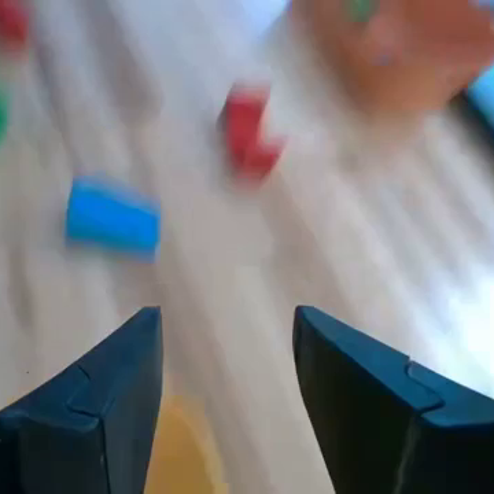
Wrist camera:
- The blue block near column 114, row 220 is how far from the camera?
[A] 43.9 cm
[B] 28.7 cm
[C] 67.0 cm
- [B] 28.7 cm
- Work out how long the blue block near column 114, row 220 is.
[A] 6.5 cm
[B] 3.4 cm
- [A] 6.5 cm
